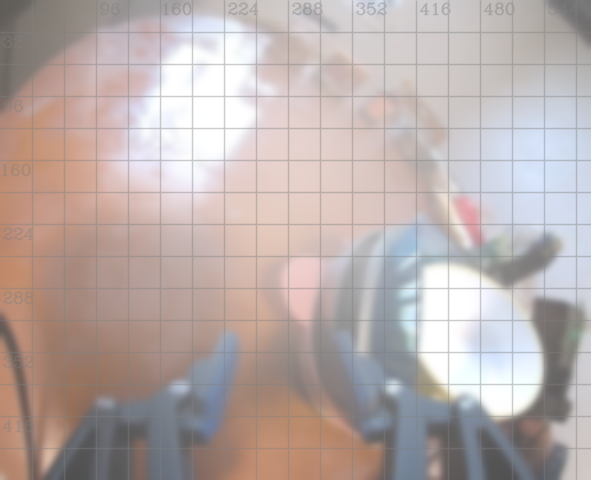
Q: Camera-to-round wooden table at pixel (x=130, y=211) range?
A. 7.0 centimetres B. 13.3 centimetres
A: B. 13.3 centimetres
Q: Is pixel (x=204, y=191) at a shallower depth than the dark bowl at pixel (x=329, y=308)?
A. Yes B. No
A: B. No
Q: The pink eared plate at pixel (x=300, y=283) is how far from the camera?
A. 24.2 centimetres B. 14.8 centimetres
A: B. 14.8 centimetres
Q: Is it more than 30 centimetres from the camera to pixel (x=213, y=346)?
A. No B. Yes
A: A. No
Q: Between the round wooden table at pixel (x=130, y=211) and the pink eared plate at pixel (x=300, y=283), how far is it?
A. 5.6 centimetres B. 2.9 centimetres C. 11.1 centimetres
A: C. 11.1 centimetres
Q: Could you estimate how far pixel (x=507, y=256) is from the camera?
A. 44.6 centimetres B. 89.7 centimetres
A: A. 44.6 centimetres
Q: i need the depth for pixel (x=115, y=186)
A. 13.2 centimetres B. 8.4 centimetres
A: A. 13.2 centimetres
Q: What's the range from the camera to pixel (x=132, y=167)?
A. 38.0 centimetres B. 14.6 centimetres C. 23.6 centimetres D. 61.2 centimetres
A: B. 14.6 centimetres
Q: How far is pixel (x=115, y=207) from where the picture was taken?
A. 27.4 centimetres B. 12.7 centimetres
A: B. 12.7 centimetres
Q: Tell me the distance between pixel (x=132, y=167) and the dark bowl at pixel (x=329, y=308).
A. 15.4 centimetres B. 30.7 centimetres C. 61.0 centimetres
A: A. 15.4 centimetres
